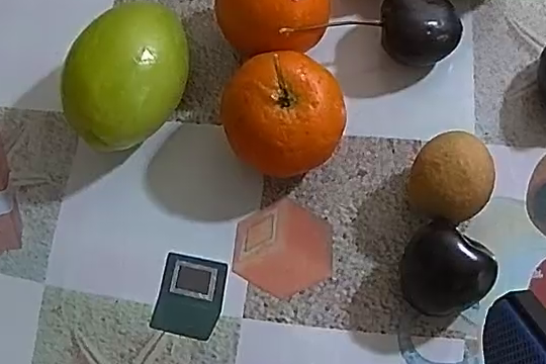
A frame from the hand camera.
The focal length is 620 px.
Query: Wider than 0.06 metres? I mean the green fruit @ 122,83.
Result: Nope.
Query: Guess how far the tan round fruit @ 454,174 is from the lens. Measure in m.
Result: 0.160 metres.
